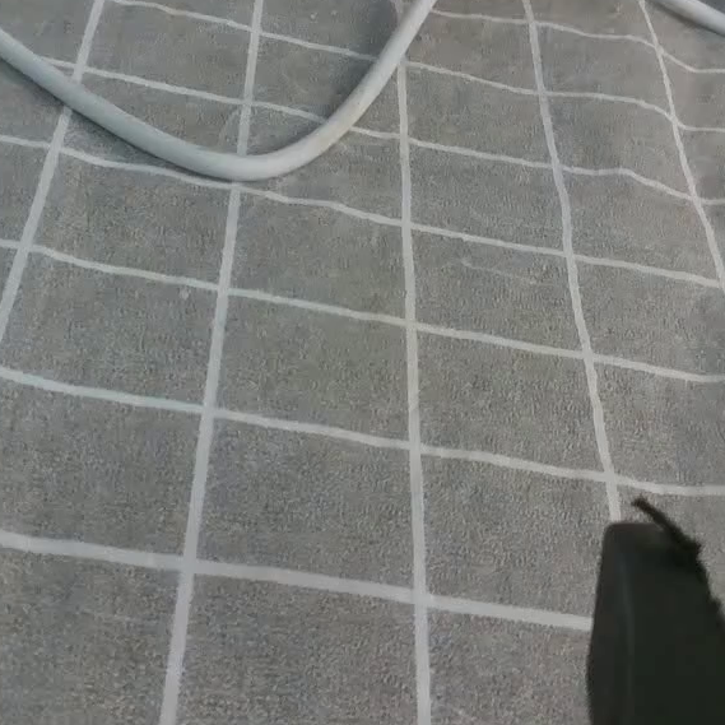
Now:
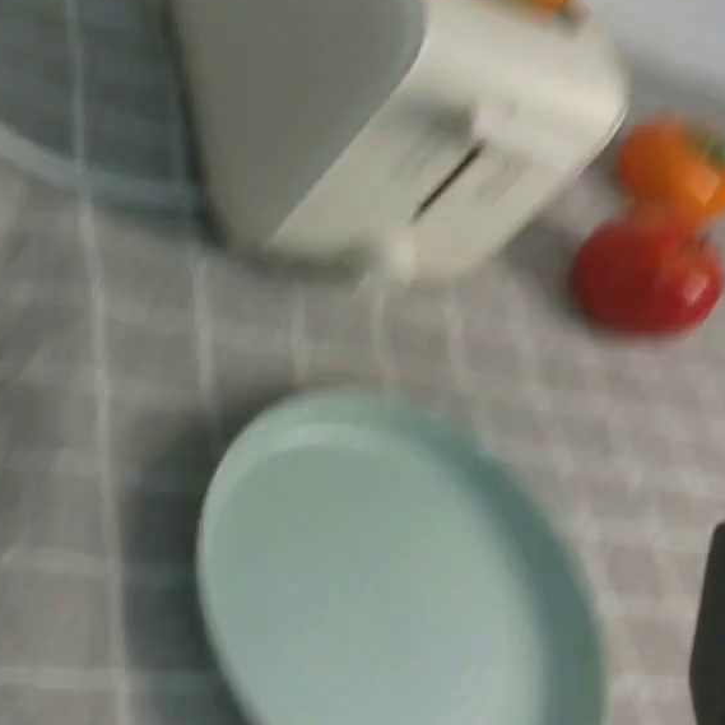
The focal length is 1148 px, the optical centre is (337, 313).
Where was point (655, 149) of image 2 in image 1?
out of view
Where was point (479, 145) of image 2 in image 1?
out of view
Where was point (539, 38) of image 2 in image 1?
out of view
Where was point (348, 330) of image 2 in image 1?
out of view
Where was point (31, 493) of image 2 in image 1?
out of view
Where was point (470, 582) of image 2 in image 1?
out of view
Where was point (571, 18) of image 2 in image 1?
out of view
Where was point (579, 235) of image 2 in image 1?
out of view
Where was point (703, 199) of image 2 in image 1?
out of view
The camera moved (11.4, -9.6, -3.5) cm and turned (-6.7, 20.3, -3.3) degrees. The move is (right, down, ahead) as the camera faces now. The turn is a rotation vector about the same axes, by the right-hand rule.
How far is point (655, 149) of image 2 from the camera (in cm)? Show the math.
Match in image 1: out of view, so can't triangulate
Depth ≈ 72.3 cm
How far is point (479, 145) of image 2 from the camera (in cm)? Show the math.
Match in image 1: out of view, so can't triangulate
Depth ≈ 44.2 cm
